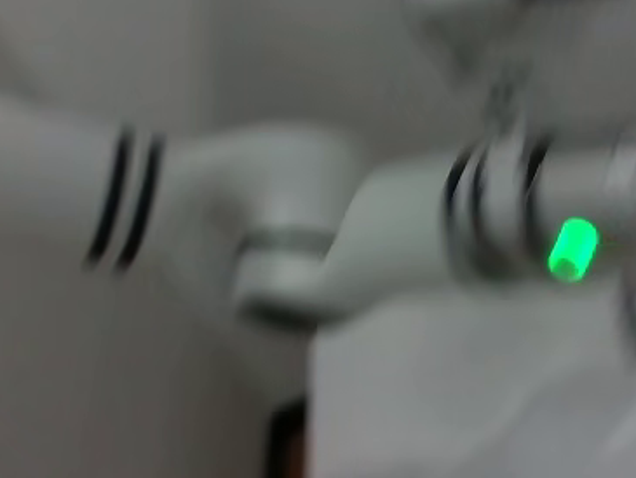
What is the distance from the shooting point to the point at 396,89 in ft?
5.021

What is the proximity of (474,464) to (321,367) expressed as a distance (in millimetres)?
173

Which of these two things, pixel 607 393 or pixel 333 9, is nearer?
pixel 607 393

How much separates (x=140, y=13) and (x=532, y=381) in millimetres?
1084

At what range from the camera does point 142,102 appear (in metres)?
1.554

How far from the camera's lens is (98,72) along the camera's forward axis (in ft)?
4.979

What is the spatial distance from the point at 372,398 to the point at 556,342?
11.1cm

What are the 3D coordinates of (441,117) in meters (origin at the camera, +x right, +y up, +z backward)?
(0.183, 0.180, -1.550)

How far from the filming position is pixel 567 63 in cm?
148.8

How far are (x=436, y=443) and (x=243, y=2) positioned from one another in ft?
3.448

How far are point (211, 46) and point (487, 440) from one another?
109.1cm

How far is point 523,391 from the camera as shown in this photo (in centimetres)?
53.3

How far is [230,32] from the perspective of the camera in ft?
4.917

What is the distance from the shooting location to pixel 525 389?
533 millimetres

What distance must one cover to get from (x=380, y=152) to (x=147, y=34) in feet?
1.254

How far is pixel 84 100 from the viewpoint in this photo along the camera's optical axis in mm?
1532

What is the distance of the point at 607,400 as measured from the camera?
495 millimetres

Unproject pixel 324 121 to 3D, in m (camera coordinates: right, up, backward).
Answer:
(0.010, 0.176, -1.573)

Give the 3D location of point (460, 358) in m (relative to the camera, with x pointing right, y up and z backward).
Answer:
(0.080, -0.067, -0.586)
